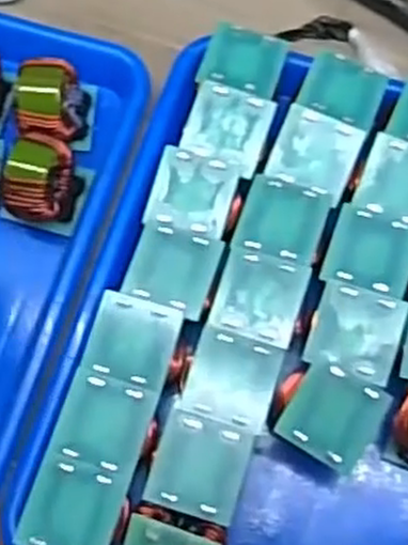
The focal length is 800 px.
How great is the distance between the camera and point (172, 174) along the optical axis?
1.464 feet

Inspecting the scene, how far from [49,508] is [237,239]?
16.9 cm

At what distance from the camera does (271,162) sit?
1.476 ft

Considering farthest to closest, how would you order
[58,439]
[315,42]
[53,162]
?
[315,42] > [53,162] > [58,439]

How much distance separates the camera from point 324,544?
42.7cm

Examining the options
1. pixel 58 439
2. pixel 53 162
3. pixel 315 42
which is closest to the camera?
pixel 58 439

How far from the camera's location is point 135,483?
1.328 ft

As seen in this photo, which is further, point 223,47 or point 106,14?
point 106,14

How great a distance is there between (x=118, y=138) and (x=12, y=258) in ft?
0.324

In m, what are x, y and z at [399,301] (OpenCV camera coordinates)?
(0.103, 0.015, 0.419)

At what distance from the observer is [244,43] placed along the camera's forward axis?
1.553 feet

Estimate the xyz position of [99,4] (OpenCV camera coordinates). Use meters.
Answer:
(-0.071, -0.182, 0.544)

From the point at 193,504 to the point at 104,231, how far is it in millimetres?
163

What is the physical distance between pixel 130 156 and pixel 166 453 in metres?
0.177

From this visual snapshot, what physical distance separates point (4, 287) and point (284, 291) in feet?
0.591

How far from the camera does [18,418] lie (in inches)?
16.84

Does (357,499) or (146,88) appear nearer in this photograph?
(357,499)

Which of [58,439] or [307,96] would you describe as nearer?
[58,439]

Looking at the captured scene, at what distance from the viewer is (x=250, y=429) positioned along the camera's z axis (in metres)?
0.405

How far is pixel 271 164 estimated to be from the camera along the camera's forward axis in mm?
450

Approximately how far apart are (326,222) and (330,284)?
0.036m

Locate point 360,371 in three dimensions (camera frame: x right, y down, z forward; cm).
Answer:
(8.0, 5.1, 40.9)

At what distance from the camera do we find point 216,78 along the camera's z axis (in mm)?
458
